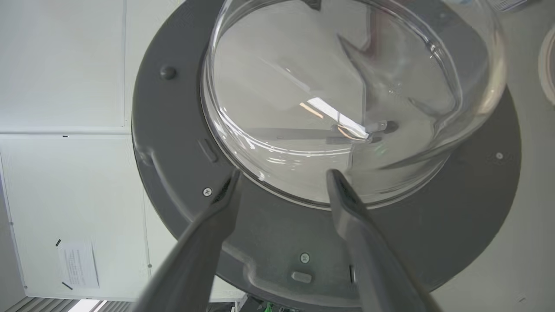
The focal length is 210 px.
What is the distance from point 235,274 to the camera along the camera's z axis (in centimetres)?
17.1
